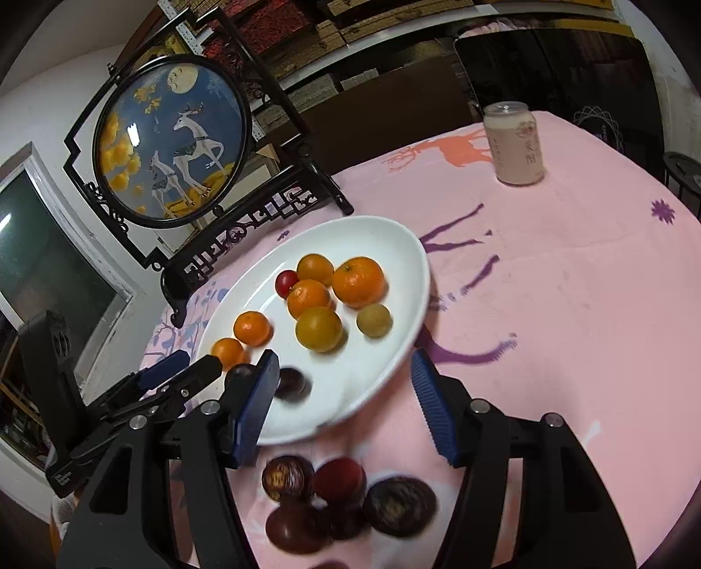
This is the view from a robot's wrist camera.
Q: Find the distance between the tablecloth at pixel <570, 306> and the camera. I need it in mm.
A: 142 millimeters
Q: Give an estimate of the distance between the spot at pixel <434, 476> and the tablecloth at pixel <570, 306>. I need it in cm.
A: 15 centimeters
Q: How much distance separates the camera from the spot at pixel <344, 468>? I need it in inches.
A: 5 inches
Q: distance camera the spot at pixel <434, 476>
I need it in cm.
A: 12 centimeters
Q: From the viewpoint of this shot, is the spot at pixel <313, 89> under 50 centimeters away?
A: no
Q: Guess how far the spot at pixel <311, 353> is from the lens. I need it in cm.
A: 23 centimeters
